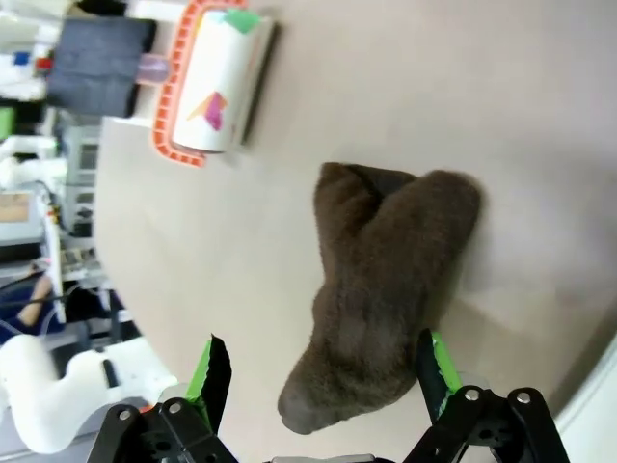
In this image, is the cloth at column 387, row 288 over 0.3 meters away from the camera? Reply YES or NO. NO.
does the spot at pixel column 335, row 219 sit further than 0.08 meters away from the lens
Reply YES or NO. YES.
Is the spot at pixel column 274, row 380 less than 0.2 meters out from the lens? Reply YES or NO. NO.
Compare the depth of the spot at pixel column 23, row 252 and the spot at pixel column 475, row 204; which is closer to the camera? spot at pixel column 475, row 204
